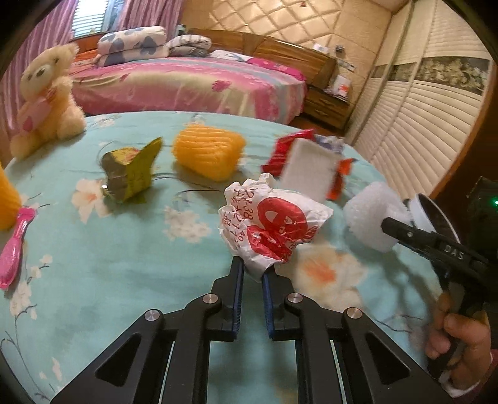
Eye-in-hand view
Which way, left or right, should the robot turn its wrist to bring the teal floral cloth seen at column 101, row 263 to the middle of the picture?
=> Left.
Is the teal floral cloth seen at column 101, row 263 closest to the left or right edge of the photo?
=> Left.
